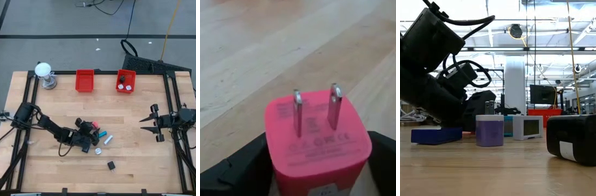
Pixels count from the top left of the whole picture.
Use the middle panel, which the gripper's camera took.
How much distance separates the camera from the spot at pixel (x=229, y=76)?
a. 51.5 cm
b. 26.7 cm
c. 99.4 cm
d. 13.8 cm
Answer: d
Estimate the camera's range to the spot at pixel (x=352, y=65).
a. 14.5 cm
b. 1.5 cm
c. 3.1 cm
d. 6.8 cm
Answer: a
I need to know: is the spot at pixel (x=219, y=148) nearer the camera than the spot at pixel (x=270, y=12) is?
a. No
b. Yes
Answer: b
